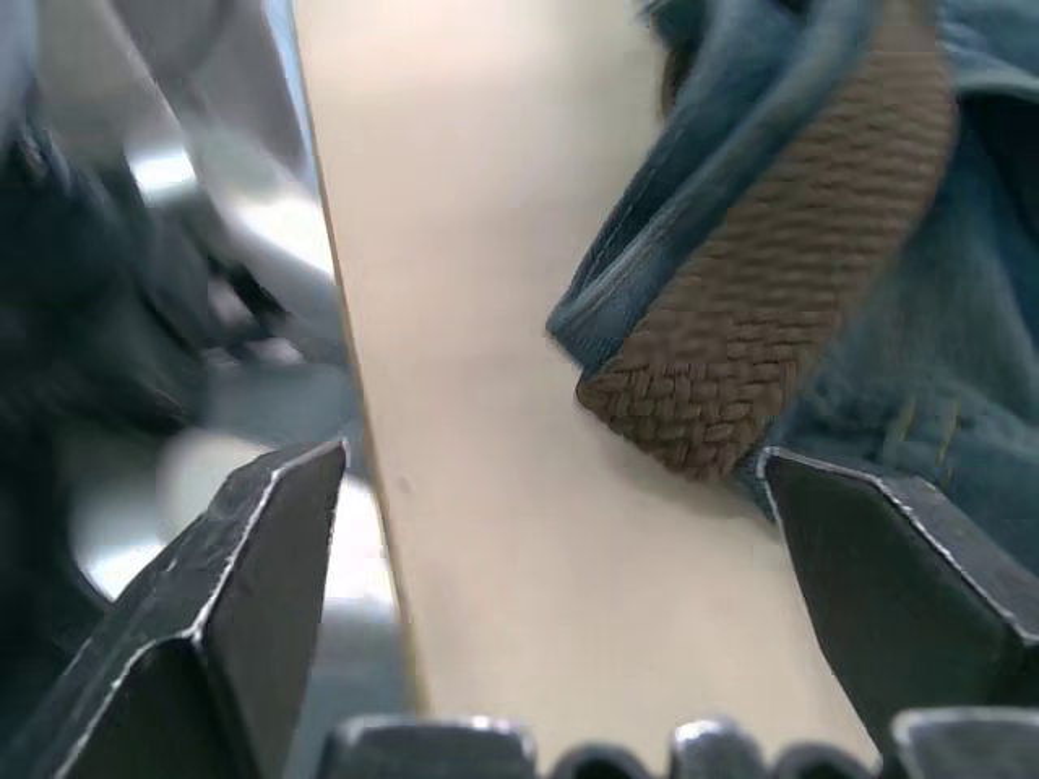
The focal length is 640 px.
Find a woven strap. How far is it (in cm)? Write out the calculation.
Pixel: (705, 372)
Edge pixels: (741, 199), (861, 294)
Apparent size = √((861 - 741)² + (294 - 199)²) = 153 px
Physical size ≈ 3.3 cm
Distance = focal length × physical size / apparent size = 640 × 3.3 / 153 = 13.8 cm
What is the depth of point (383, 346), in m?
0.167
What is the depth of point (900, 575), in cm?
7.0
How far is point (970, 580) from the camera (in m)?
0.061
